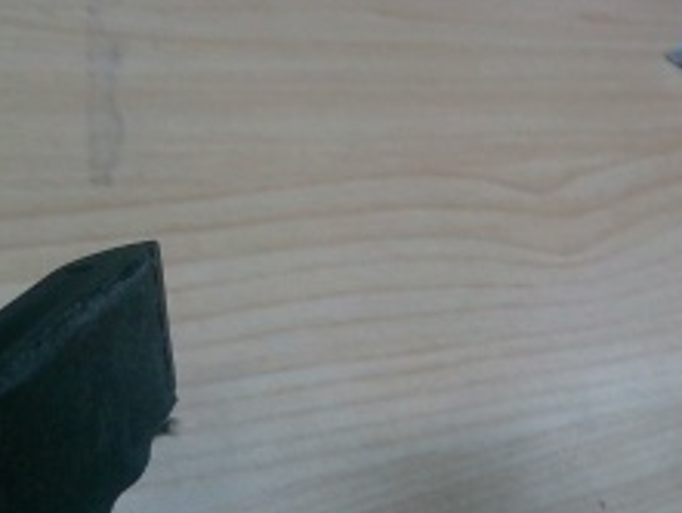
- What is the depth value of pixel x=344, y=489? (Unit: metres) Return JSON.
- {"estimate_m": 0.130}
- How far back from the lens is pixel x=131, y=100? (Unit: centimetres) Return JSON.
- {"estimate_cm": 20.9}
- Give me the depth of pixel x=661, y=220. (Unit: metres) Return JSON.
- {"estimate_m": 0.191}
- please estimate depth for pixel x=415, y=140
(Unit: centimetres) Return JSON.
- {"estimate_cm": 20.7}
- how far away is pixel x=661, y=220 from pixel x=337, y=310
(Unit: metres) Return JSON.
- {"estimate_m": 0.104}
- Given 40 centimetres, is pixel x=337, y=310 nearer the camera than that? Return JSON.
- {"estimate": true}
